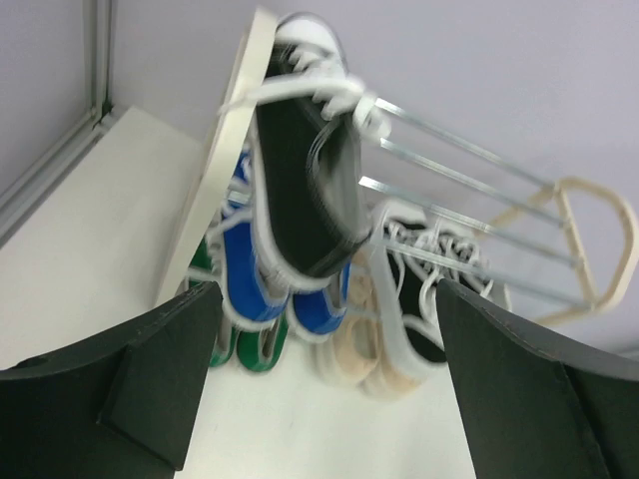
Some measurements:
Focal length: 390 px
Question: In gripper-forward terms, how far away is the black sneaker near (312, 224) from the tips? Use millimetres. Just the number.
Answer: 74

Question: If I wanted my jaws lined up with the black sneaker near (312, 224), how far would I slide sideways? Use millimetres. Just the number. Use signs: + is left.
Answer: 9

